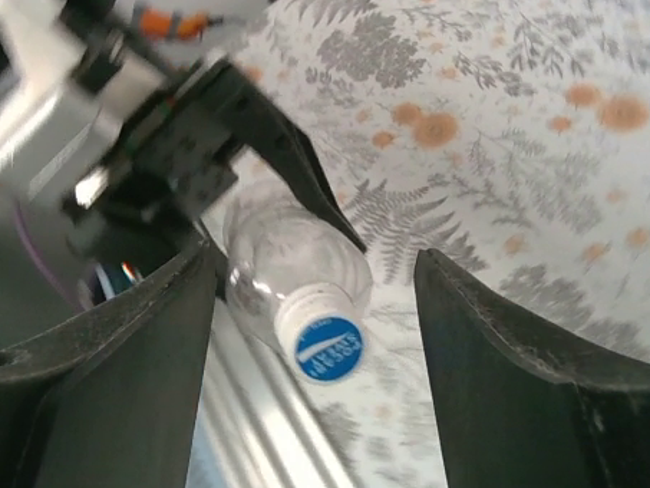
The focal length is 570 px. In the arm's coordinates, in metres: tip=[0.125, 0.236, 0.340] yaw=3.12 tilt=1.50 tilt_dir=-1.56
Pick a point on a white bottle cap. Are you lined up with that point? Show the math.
White bottle cap: pixel (316, 326)
Spot straight below the gripper: (501, 465)
Offset right in the image ~ -0.021 m
Offset up in the image ~ 0.003 m
Image right, in the arm's axes = (cos(yaw), sin(yaw)) = (cos(3.12), sin(3.12)) = (-1.000, 0.022)
Image up, in the arm's axes = (-sin(yaw), cos(yaw)) = (-0.022, -1.000)
Move = offset right * image right + offset up * image up = -0.021 * (-1.000, 0.022) + 0.003 * (-0.022, -1.000) = (0.021, -0.003) m
Goal = tip + move = (0.125, 0.236) + (0.021, -0.003) = (0.146, 0.233) m
Distance to move = sqrt(0.021**2 + (-0.003)**2) = 0.021 m
Lined up (within 0.02 m)? 0.021 >= 0.02, so no
